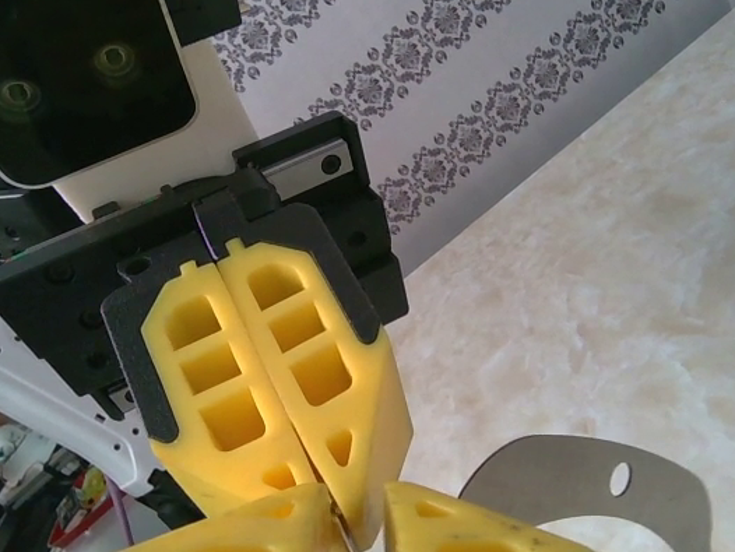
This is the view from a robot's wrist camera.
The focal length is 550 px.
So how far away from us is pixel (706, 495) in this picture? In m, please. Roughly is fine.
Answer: That's 0.31 m.
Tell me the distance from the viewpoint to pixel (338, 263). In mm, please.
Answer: 119 mm from the camera.
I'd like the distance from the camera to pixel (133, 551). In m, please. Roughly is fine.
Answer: The depth is 0.07 m.
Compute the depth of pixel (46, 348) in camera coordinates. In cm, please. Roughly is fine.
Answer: It's 14 cm away.
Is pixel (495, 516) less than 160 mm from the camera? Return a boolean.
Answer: true
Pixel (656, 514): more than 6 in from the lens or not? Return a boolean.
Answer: true
